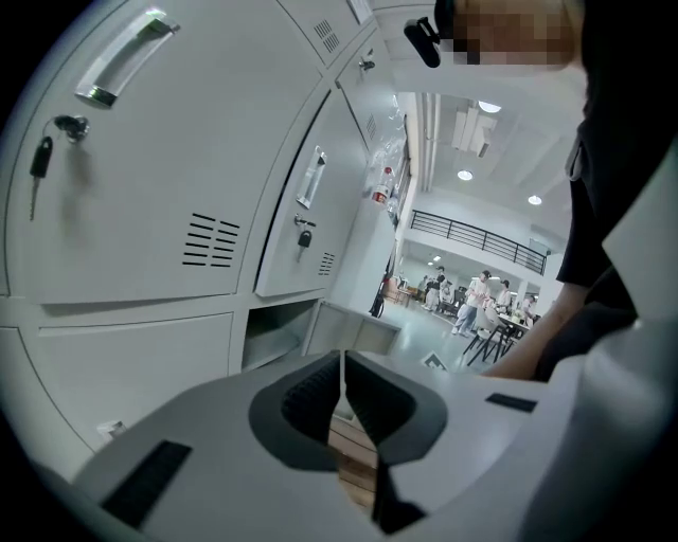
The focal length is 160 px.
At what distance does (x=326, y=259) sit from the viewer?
42.5 cm

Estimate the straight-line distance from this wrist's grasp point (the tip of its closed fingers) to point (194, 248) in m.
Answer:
0.197

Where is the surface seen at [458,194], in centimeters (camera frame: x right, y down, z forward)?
(460.5, -302.2, 501.0)

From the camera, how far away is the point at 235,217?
7.21 inches

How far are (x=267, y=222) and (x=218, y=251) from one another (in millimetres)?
87

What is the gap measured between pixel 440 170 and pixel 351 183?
6973 mm

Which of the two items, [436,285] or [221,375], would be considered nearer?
[221,375]

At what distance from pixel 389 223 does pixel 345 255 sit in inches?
11.58

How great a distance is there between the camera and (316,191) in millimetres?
285

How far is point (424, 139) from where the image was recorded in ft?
11.942

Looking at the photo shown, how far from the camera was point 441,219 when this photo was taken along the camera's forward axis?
535.5 centimetres

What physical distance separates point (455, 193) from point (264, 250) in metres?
7.321

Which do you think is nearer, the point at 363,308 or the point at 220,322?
the point at 220,322

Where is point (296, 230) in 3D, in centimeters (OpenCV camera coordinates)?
(-7.6, -7.4, 27.1)

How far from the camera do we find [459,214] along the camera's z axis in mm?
5052

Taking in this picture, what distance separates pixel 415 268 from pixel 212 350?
6.083 meters

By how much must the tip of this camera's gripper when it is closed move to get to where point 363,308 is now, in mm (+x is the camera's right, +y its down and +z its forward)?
(117, 135, 687)

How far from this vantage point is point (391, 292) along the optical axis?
4431 mm

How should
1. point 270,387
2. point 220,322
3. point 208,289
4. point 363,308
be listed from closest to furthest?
point 270,387, point 208,289, point 220,322, point 363,308

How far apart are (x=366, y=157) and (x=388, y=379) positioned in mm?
547

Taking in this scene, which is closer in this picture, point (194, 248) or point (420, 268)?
point (194, 248)

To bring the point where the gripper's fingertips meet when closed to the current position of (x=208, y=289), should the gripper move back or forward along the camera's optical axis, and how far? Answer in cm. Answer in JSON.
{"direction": "forward", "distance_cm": 6.7}

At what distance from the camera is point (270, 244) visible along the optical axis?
0.241 metres

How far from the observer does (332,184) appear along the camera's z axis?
0.327m

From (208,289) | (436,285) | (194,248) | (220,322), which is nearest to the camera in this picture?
(194,248)

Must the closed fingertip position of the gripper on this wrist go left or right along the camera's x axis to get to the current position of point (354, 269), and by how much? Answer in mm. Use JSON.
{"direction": "right", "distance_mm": 42}

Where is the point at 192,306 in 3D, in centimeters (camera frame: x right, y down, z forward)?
(-19.0, 4.5, 16.1)
